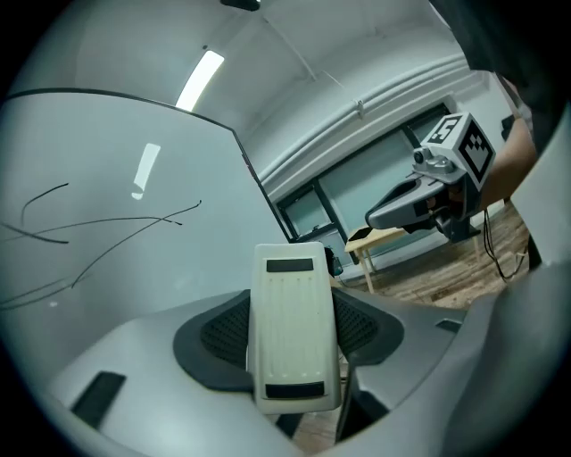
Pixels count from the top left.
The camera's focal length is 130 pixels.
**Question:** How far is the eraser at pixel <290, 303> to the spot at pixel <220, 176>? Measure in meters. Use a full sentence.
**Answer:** Taking depth into account, the eraser at pixel <290, 303> and the spot at pixel <220, 176> are 0.441 m apart.

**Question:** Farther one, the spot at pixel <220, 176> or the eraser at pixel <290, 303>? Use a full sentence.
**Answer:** From the camera's viewpoint, the farther of the spot at pixel <220, 176> and the eraser at pixel <290, 303> is the spot at pixel <220, 176>.

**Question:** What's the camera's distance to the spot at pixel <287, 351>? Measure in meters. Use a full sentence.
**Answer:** The spot at pixel <287, 351> sits 0.057 m from the camera.

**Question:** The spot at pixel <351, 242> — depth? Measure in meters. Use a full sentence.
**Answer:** From the look of it, the spot at pixel <351, 242> is 1.599 m from the camera.

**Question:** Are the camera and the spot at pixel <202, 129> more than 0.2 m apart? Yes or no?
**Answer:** yes

